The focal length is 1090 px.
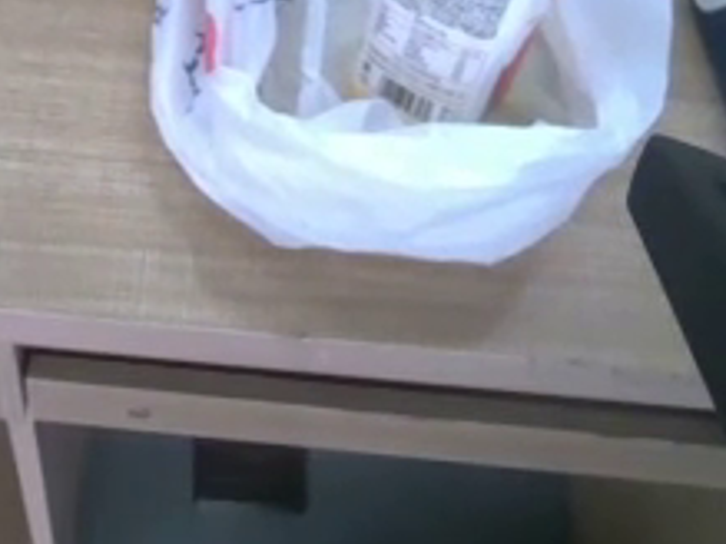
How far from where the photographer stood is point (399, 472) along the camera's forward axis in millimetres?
1128

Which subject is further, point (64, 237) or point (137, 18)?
point (137, 18)

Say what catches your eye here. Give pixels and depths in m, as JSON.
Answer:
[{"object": "bag", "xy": [240, 8], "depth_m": 0.410}]

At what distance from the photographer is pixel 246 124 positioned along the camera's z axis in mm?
373

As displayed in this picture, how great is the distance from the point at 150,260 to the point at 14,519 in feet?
1.904

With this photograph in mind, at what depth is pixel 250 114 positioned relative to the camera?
0.371 m

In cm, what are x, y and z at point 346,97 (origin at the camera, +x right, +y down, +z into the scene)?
(-0.9, -7.3, 47.3)

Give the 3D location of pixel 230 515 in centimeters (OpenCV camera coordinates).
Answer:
(-12.9, 23.4, 106.2)

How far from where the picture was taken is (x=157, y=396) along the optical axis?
493mm

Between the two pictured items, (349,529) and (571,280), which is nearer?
(571,280)

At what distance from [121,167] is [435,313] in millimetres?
135

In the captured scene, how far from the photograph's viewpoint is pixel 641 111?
41.8 cm

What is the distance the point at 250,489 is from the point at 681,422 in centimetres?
62.0

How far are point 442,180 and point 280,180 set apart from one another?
0.054 meters

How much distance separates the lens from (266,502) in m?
1.078

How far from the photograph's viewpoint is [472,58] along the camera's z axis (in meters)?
0.423

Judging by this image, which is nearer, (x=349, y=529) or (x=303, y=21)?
(x=303, y=21)

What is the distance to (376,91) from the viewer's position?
459 millimetres
